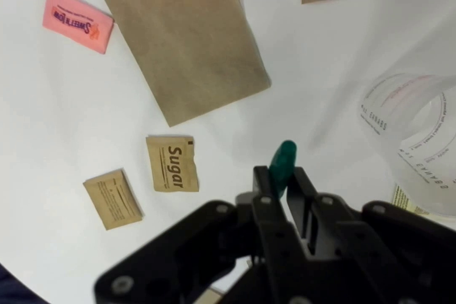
the Sugar packet grasp width = 45 millimeters.
the cup camera range = 210 millimeters.
point-to-point distance the blue pen located at column 285, row 153–the Sugar packet located at column 172, row 163 = 178 millimeters.
